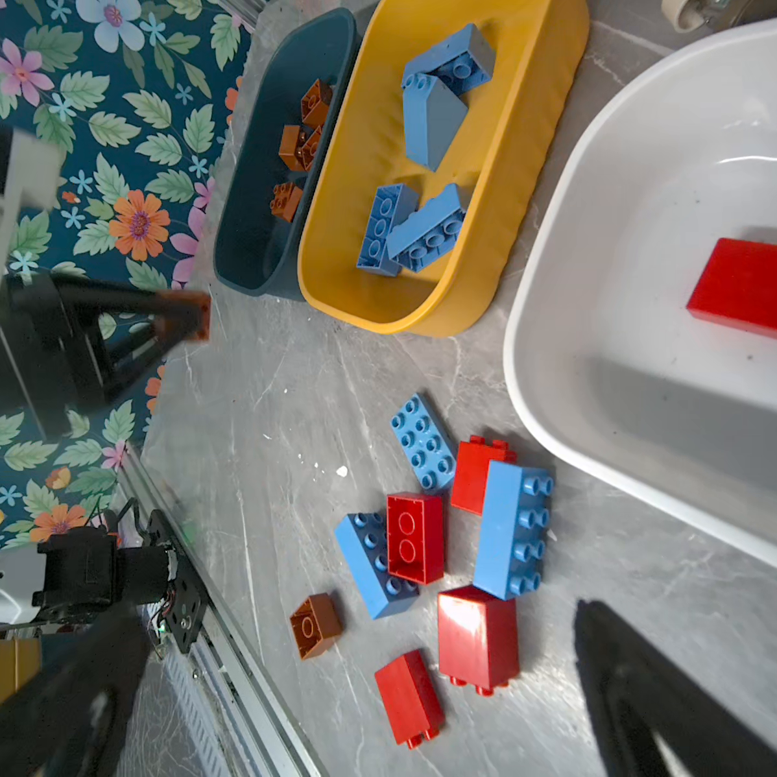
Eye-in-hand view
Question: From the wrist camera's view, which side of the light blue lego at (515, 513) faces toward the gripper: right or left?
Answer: left

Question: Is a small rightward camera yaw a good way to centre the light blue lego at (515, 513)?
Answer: yes

